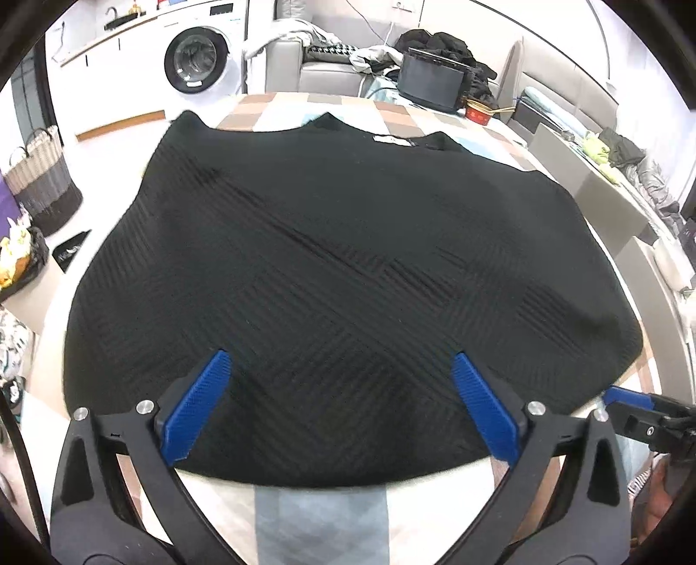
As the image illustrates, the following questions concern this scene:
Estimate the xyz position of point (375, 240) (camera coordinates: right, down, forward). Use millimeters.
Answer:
(29, -28, 211)

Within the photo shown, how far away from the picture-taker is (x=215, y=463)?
0.335 feet

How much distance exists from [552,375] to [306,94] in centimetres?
70.0

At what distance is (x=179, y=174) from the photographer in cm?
21.3

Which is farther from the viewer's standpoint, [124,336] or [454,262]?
[454,262]

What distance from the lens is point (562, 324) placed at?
7.03 inches

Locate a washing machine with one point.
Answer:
[198, 61]

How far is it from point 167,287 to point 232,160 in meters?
0.16

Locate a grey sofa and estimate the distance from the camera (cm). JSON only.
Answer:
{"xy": [326, 74], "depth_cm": 127.8}

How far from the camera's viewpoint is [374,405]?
0.453 ft

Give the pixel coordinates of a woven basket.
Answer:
(41,178)

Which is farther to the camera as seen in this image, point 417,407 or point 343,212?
point 343,212

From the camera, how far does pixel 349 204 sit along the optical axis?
234mm

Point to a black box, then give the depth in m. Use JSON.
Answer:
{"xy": [431, 85], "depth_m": 0.844}

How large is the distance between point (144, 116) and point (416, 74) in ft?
7.35

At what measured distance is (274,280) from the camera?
0.18 metres

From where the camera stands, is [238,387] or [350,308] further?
[350,308]

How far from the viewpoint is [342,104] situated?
0.52 metres

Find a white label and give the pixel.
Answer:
(392, 140)

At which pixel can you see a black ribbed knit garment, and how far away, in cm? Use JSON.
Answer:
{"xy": [348, 270], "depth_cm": 18.9}

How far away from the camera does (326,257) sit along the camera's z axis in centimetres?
19.3

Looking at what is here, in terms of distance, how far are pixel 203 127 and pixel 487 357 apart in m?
0.38

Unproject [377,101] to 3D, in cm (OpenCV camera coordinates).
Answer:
(9.7, -43.6, 56.7)
